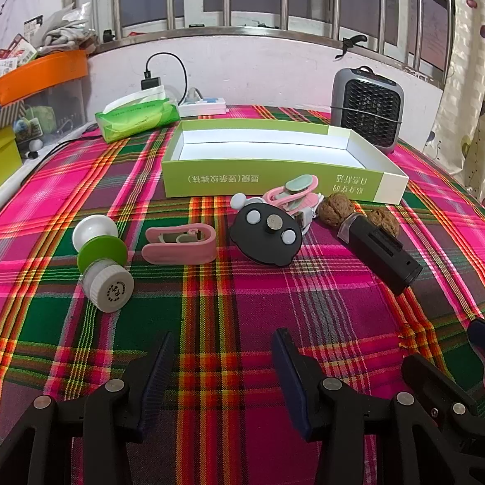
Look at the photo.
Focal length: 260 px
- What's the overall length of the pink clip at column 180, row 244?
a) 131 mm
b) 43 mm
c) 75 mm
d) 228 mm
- b
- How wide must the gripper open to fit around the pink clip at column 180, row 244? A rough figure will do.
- 25 mm
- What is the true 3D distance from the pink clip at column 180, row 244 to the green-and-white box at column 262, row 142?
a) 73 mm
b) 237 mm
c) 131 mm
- b
